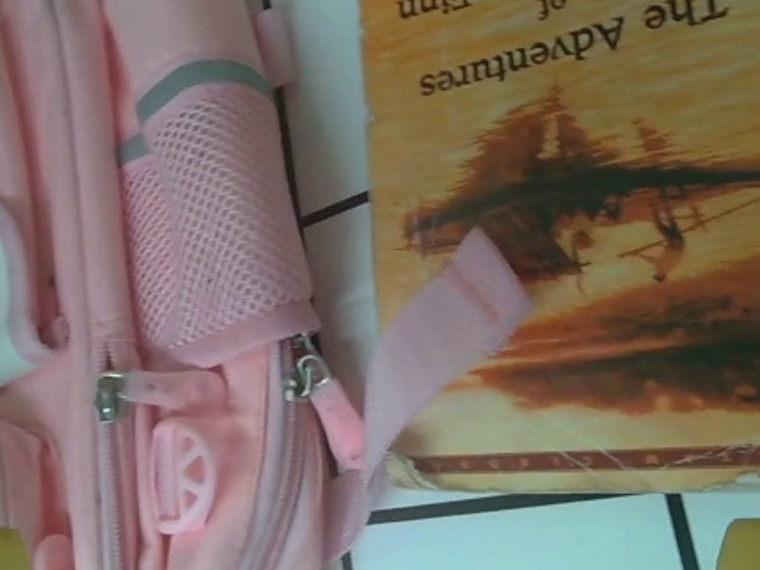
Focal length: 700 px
The gripper won't move. Which way, right or left in this image, does the bag near 55,322 have to travel to get in line with it?
Answer: right
Determine if the zipper slider near 311,382 sits right or left of the bag near 55,322 in the picture.
Answer: right
The pink strap near 469,311 is where the zipper slider near 311,382 has to end up. Which way does it move, left or right?
Answer: right
